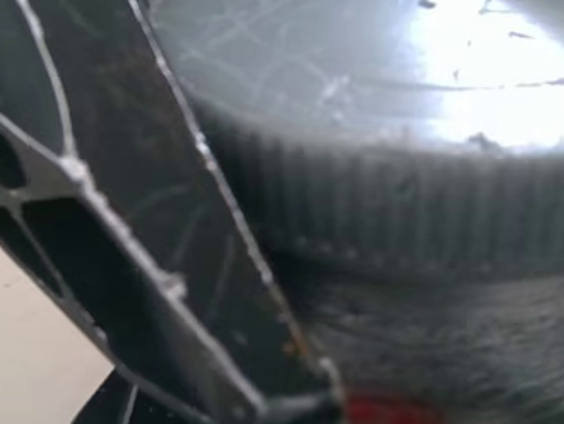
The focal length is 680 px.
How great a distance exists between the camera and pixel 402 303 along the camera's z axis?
2.00 inches

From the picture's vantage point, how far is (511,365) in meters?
0.051

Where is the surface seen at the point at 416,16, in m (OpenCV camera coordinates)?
(0.011, -0.016, 0.057)

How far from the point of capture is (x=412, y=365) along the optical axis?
0.051 metres

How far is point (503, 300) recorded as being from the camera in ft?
0.164

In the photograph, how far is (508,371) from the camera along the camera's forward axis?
0.051 metres

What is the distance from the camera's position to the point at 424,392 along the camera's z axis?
5.2cm

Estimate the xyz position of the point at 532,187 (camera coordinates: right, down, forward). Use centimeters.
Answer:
(1.8, -0.2, 4.8)

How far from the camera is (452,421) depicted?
5.2cm

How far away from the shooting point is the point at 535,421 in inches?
2.10

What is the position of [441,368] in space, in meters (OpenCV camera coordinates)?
(0.012, 0.012, 0.051)

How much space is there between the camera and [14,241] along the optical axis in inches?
2.35
